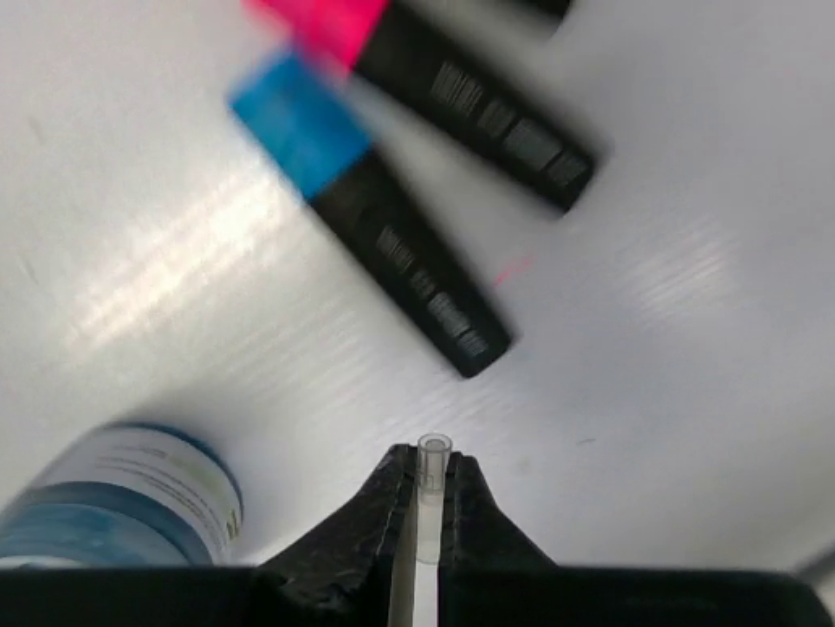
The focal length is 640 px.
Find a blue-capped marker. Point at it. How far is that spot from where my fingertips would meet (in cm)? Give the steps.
Where the fingertips would meet: at (433, 466), depth ~ 14.9 cm
Blue-capped marker: at (288, 109), depth ~ 16.3 cm
Forward = object depth - fingertip depth = 16.3 - 14.9 = 1.4 cm
Right of the fingertips ~ -3.8 cm
Down from the fingertips ~ -9.0 cm
Straight-line distance = sqrt(forward**2 + right**2 + down**2) = sqrt(1.4**2 + (-3.8)**2 + (-9.0)**2) = 9.9 cm
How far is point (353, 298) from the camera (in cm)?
19.8
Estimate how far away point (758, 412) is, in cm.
22.8
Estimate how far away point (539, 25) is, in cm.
17.5
